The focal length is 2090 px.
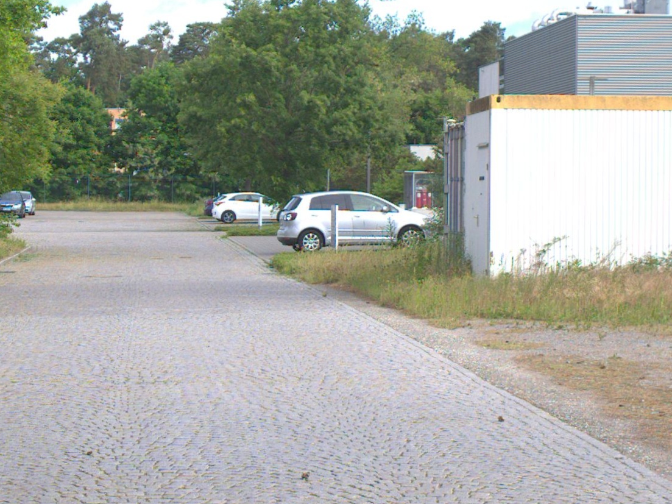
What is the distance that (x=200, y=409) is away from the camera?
47.6 feet

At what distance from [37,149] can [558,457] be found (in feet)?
148

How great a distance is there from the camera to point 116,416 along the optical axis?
14162 mm

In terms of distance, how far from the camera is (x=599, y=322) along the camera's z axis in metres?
24.0

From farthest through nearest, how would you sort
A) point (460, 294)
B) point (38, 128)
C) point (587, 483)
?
point (38, 128) > point (460, 294) > point (587, 483)

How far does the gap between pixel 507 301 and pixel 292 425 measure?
41.9 ft

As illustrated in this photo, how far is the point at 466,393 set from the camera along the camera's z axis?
52.2 ft

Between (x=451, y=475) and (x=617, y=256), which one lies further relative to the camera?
(x=617, y=256)

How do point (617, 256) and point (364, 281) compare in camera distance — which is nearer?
point (617, 256)

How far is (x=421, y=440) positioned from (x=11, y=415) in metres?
3.05

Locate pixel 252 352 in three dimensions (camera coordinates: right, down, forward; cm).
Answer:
(-78, 94, 1961)

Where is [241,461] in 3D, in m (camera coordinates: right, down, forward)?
(-0.53, 1.17, 11.77)

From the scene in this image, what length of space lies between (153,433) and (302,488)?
97.9 inches

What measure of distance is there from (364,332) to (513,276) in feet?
19.5

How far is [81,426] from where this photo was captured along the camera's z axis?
13.4 meters

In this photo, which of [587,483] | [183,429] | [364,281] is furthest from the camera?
[364,281]

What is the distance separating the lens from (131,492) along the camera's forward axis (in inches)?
423

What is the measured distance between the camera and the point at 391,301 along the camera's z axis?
94.4 ft

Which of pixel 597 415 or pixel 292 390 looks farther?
pixel 292 390

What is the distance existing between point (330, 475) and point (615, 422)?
3.48 meters

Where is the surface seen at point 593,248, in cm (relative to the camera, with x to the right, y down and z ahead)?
(348, -4, 2851)

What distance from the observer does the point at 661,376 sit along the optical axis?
17.7m

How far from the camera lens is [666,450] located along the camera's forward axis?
1250 cm
